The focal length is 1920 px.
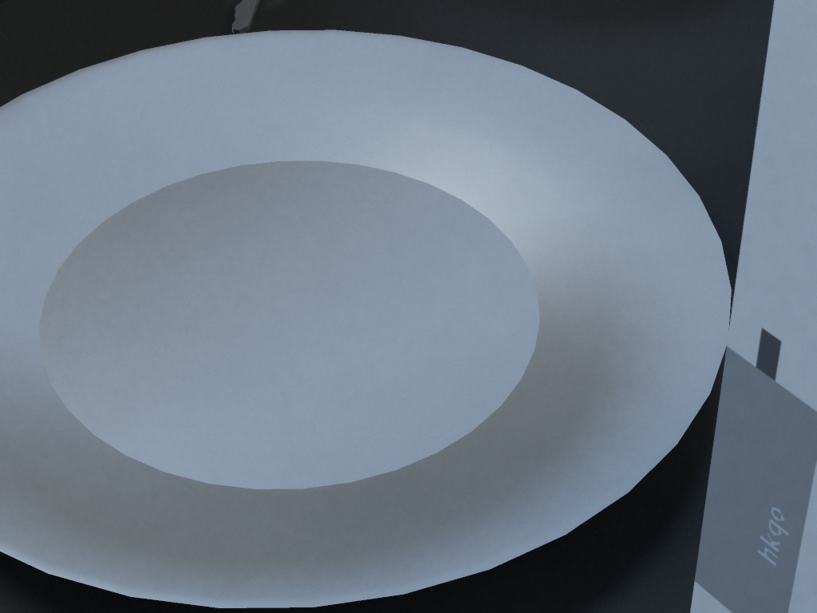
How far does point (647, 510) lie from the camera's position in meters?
0.503

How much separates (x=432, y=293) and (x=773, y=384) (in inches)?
11.52

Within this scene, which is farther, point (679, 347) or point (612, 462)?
point (679, 347)

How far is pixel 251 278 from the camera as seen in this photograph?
56.9cm

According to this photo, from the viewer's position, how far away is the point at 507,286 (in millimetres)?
566

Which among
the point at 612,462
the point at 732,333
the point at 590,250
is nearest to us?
the point at 732,333

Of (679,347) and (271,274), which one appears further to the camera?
(271,274)

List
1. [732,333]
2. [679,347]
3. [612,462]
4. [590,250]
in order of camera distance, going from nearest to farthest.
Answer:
[732,333] → [612,462] → [679,347] → [590,250]

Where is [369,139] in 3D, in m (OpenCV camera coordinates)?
(-0.013, -0.054, 0.617)

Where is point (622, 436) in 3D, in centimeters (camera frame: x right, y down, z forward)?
(5.6, 3.4, 50.2)

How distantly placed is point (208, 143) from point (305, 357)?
0.342 feet

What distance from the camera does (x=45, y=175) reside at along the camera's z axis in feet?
1.956

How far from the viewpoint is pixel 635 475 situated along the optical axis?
486mm

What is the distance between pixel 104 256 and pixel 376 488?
128 millimetres

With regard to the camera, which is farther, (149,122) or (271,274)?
(149,122)

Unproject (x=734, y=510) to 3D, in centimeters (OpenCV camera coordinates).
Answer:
(5.0, 3.1, 29.6)

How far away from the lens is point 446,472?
1.652ft

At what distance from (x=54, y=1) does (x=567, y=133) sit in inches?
8.14

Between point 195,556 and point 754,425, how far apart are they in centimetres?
22.0

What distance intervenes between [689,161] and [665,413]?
138 millimetres

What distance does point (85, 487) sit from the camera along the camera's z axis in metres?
0.497

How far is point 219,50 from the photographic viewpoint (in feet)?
2.089

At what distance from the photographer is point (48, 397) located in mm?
530
